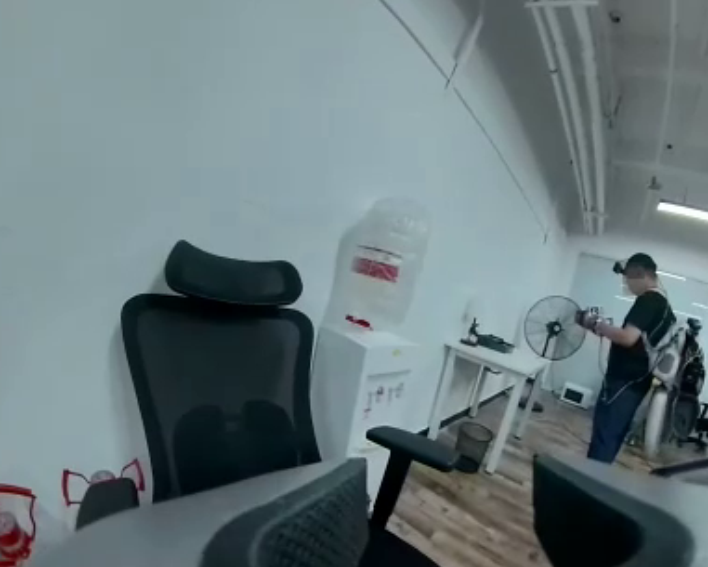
What is the depth value of the chair at (214, 378)? Answer in a sentence. -> The range from the camera to the chair at (214, 378) is 0.72 m.
From this vantage point, how far off is pixel (374, 374)? Answer in a sentence. -> From where the picture was taken, pixel (374, 374) is about 0.95 m away.
What's the camera's distance to pixel (580, 294)? Answer in a sentence. -> Pixel (580, 294) has a depth from the camera of 3.47 m.
For pixel (391, 93) and pixel (534, 162), whose distance to the camera is larger? Answer in a sentence. -> When pixel (391, 93) and pixel (534, 162) are compared by camera distance, the farther is pixel (534, 162).
What distance is pixel (212, 224) from the camera at? Answer in a sentence. -> From where the picture was taken, pixel (212, 224) is about 0.83 m away.
